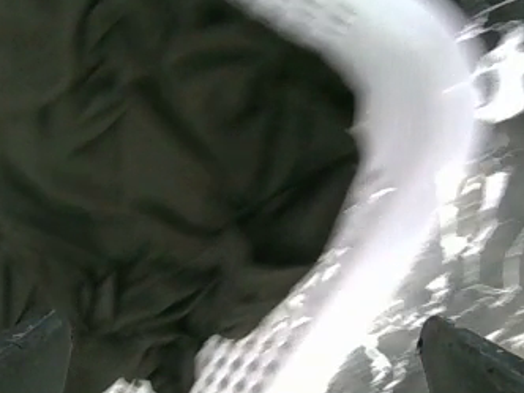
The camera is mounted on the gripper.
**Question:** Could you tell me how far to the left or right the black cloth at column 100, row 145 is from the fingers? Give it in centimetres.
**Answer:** 5.9 cm to the left

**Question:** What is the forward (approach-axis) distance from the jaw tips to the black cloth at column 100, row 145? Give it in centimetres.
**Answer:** roughly 10.2 cm

